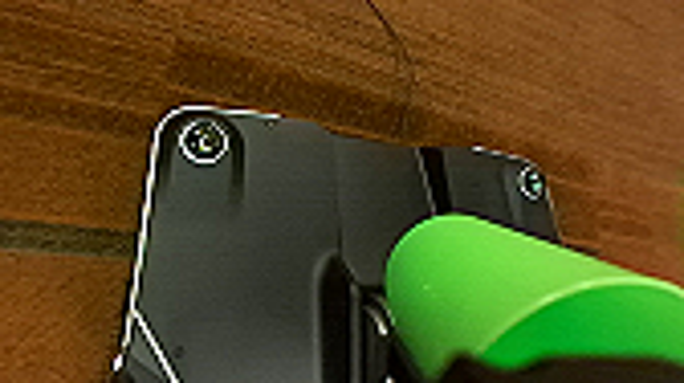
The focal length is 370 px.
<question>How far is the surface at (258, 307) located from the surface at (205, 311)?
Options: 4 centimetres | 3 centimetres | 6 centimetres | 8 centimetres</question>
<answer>6 centimetres</answer>
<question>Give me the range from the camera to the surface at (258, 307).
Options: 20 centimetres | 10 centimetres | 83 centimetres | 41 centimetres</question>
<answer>41 centimetres</answer>
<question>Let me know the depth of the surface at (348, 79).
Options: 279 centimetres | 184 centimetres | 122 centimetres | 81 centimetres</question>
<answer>81 centimetres</answer>
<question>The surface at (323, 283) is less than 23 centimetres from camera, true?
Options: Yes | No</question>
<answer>No</answer>
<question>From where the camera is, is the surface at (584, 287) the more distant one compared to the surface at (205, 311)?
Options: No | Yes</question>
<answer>No</answer>
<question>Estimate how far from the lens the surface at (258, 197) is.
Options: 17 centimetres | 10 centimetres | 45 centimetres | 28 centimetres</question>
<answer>45 centimetres</answer>
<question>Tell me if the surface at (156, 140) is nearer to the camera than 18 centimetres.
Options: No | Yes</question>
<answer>No</answer>
